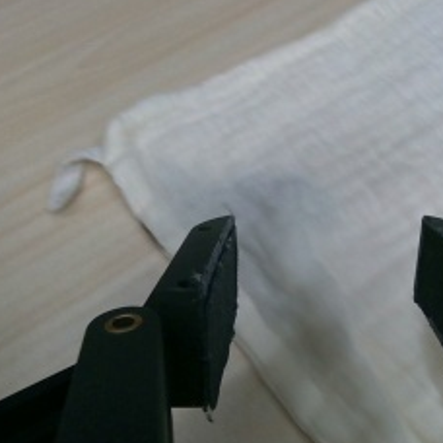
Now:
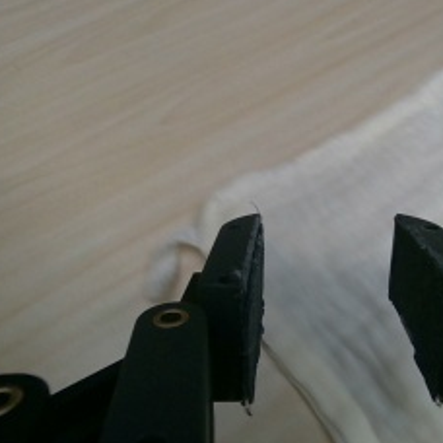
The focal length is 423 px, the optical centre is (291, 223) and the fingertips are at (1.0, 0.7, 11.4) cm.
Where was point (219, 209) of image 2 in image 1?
[122, 127]
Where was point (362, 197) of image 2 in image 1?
[265, 117]
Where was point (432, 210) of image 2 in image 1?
[333, 129]
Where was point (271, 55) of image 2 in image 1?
out of view
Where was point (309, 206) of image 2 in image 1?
[213, 124]
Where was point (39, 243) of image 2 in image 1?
out of view
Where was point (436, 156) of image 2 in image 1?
[344, 83]
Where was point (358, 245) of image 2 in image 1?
[257, 158]
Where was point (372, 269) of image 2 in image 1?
[270, 180]
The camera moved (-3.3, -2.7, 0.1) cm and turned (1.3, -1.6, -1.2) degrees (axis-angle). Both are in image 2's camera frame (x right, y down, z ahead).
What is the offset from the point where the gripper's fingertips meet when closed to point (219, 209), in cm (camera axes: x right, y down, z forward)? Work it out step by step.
Same point in image 1: (122, 127)
Lens distortion: small
Without the rotation = (122, 127) rotated by (-1.3, 1.6, 1.2) degrees = (138, 135)
Disparity in x = 138 - 219 = -81 px
Pixels from centre = 138 - 291 = -153 px
Depth = (focal length * move right - pixels from centre * move ahead) / disparity = (423 * (-3.3) - (-153) * 0.1) / (-81) = (-1395.9 - (-15.3)) / (-81) = -1380.6 / (-81) = 17.0 cm
Right of the camera = (x - centre x) * depth / focal length = (219 - 291) * 17.0 / 423 = -2.9 cm
Down from the camera = (y - centre y) * depth / focal length = (209 - 223) * 17.0 / 423 = -0.6 cm
From the fingertips = (right, down, depth) - fingertips = (-2.9, -0.6, 17.0) - (1.0, 0.7, 11.4) = (-3.9, -1.3, 5.6) cm
Between the fingers? no
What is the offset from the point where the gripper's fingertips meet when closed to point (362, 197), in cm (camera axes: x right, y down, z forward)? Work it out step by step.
Same point in image 1: (265, 117)
Lens distortion: small
Without the rotation = (265, 117) rotated by (-1.3, 1.6, 1.2) degrees = (279, 127)
Disparity in x = 279 - 362 = -83 px
Pixels from centre = 279 - 291 = -12 px
Depth = (focal length * move right - pixels from centre * move ahead) / disparity = (423 * (-3.3) - (-12) * 0.1) / (-83) = (-1395.9 - (-1.2)) / (-83) = -1394.7 / (-83) = 16.8 cm
Right of the camera = (x - centre x) * depth / focal length = (362 - 291) * 16.8 / 423 = 2.8 cm
Down from the camera = (y - centre y) * depth / focal length = (197 - 223) * 16.8 / 423 = -1.0 cm
From the fingertips = (right, down, depth) - fingertips = (2.8, -1.0, 16.8) - (1.0, 0.7, 11.4) = (1.8, -1.7, 5.4) cm
Between the fingers? no
